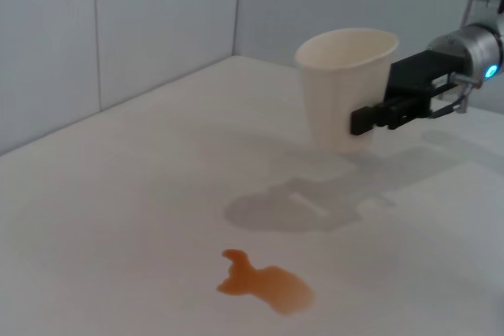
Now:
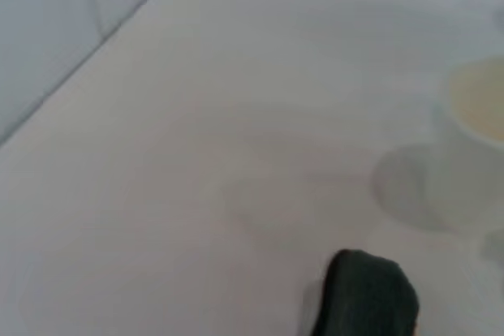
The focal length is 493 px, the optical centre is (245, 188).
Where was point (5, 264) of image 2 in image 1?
[7, 200]
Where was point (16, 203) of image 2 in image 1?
[22, 175]
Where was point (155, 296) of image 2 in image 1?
[98, 226]
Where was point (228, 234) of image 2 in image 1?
[153, 207]
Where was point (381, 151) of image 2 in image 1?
[262, 187]
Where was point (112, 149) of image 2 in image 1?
[91, 161]
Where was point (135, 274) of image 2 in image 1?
[88, 216]
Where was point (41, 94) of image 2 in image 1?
[53, 127]
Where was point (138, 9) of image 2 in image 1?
[130, 100]
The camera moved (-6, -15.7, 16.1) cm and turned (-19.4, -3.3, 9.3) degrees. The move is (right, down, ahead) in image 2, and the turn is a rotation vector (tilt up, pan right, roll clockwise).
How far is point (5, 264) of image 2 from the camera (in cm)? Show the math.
Match in image 1: (7, 200)
Lens distortion: small
Without the rotation = (7, 200) rotated by (19.4, 3.3, -9.3) degrees = (25, 68)
Parallax in y = 68 - 264 = -196 px
Pixels from centre = 68 - 188 = -120 px
Depth = (focal length * move down - pixels from centre * move ahead) / parallax = (493 * (-15.7) - (-120) * 16.1) / (-196) = (-7740.1 - (-1932)) / (-196) = -5808.1 / (-196) = 29.6 cm
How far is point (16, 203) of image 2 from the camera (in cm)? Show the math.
Match in image 1: (22, 175)
Lens distortion: small
Without the rotation = (22, 175) rotated by (19.4, 3.3, -9.3) degrees = (31, 40)
Parallax in y = 40 - 203 = -163 px
Pixels from centre = 40 - 188 = -148 px
Depth = (focal length * move down - pixels from centre * move ahead) / parallax = (493 * (-15.7) - (-148) * 16.1) / (-163) = (-7740.1 - (-2382.8)) / (-163) = -5357.3 / (-163) = 32.9 cm
